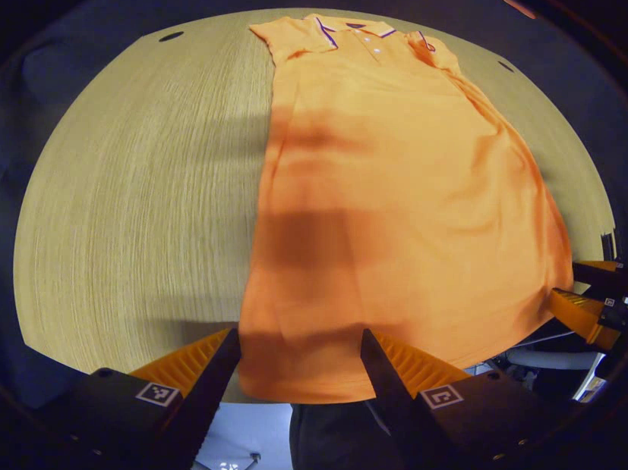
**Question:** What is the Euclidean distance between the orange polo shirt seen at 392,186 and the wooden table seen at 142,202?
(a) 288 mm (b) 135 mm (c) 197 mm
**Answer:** c

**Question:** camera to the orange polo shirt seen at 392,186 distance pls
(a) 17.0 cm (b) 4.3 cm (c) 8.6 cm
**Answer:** a

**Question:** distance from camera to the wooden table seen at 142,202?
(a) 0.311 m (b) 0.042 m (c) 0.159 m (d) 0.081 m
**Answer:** c

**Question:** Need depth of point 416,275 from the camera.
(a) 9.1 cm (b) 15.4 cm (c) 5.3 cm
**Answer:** b

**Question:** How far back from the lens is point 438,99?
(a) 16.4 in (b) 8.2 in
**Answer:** b

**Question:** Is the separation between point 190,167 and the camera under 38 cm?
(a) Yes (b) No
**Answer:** a

